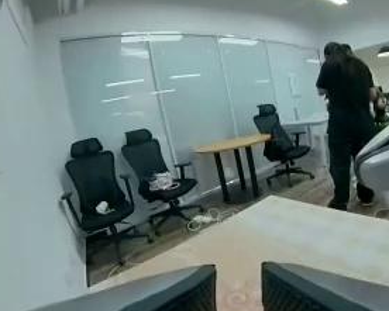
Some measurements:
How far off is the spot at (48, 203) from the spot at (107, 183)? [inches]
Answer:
Roughly 34.0 in in a straight line.
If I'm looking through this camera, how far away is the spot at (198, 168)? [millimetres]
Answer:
The spot at (198, 168) sits about 3079 mm away.
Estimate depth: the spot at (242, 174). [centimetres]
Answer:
Roughly 298.8 cm.
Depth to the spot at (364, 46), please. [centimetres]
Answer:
Depth: 352.9 cm.
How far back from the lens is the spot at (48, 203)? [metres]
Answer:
Around 1.446 m.
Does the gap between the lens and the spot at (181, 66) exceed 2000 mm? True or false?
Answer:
true
